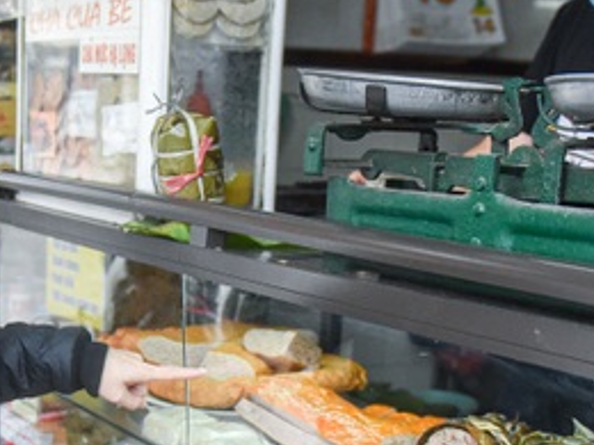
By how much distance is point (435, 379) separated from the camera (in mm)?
2634

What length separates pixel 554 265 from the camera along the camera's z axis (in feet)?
4.98

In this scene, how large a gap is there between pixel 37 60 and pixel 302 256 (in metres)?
1.79

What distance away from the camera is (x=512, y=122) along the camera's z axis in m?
1.77

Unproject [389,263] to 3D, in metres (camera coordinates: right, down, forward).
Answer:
(0.16, 0.07, 1.79)

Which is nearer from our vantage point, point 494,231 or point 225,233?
point 494,231

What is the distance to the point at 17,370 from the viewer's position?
2464 mm

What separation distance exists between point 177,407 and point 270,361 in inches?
11.8

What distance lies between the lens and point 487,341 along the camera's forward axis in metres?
1.58

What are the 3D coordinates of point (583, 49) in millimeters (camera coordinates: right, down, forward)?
(790, -475, 2960)

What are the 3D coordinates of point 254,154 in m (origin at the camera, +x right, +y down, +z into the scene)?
(-0.13, -0.20, 3.12)

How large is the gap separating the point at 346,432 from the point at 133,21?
132 centimetres

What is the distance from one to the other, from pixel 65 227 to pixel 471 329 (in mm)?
1578

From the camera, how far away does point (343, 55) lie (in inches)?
215

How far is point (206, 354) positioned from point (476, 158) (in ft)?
3.64

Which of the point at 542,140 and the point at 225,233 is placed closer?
the point at 542,140

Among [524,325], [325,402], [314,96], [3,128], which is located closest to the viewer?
[524,325]

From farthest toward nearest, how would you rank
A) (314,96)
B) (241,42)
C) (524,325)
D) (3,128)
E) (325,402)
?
(3,128) → (241,42) → (325,402) → (314,96) → (524,325)

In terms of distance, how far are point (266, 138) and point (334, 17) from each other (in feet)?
8.11

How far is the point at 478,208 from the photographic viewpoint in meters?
1.76

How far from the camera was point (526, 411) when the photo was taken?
221cm

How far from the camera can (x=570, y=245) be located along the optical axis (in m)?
1.61
